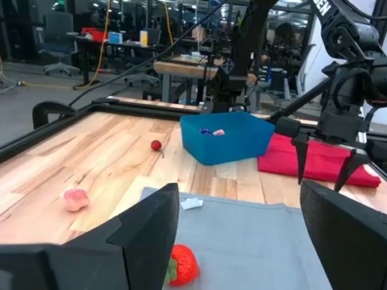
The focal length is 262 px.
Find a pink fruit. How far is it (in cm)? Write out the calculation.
Pixel: (76, 198)
Opposite edges: (72, 188), (79, 210)
Size in the image = sqrt((79 - 72)^2 + (210 - 188)^2) = 23 px
Real size ≈ 3.2 cm
Distance = focal length * real size / size in the image = 262 * 3.2 / 23 = 36.5 cm
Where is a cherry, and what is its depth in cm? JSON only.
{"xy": [156, 145], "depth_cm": 55.6}
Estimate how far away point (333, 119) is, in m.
0.385
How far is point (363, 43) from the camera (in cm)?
39.9
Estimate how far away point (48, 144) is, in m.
0.525
